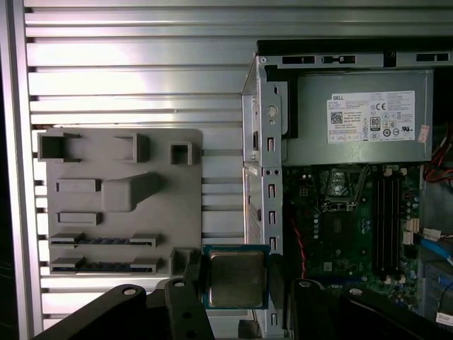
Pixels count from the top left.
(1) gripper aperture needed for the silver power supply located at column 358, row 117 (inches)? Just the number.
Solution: 3.1
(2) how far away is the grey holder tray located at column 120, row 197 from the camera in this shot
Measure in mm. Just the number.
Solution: 255
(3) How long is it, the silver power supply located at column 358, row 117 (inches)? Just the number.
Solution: 4.7
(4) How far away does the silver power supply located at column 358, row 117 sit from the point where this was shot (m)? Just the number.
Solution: 0.241
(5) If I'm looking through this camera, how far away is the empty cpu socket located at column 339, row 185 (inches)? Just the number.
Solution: 15.1
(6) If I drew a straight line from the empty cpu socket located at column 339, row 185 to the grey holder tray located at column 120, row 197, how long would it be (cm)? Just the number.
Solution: 28.3
